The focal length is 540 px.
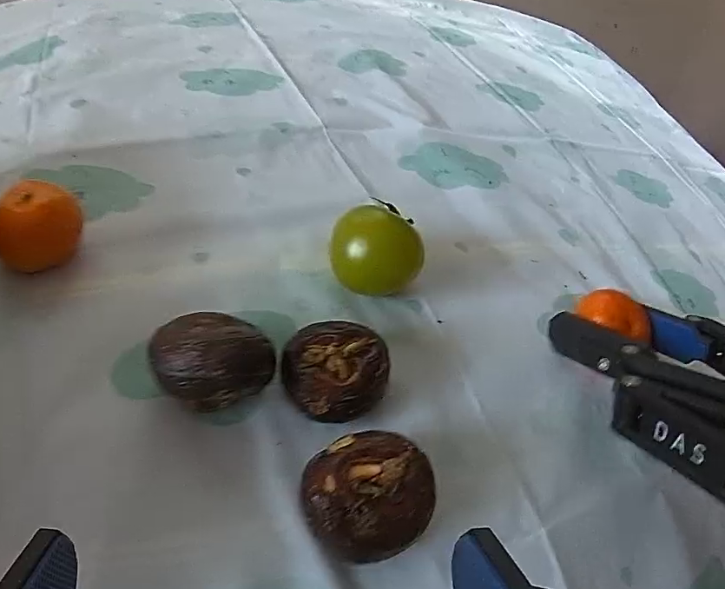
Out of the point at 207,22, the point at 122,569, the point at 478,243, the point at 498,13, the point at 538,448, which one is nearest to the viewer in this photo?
the point at 122,569

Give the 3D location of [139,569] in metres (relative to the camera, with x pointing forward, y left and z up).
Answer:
(0.129, 0.063, -0.078)

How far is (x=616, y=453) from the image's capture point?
0.20 m

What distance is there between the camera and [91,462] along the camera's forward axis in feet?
0.48

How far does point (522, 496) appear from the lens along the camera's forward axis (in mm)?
178

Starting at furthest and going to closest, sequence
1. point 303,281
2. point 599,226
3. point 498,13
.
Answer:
point 498,13 > point 599,226 > point 303,281

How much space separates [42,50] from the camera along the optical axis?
0.33 meters

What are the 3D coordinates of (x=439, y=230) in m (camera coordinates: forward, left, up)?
(0.266, -0.039, 0.032)

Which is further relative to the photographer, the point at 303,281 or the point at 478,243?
the point at 478,243

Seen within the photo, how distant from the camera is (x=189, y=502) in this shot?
147 mm

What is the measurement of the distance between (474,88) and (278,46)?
157 mm

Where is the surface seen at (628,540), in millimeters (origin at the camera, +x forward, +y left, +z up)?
(176, -109, -89)

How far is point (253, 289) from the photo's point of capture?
0.21 meters

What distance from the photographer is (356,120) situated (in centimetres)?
32.4

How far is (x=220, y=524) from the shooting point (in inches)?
5.72

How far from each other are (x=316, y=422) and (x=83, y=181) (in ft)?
0.55

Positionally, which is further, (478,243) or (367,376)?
(478,243)

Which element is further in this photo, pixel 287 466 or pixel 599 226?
pixel 599 226

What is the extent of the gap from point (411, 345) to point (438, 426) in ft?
0.12

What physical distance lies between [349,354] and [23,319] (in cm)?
12.5

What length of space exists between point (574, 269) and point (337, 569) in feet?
0.67

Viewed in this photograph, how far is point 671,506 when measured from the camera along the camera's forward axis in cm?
19.1

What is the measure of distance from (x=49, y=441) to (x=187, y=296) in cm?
7.8
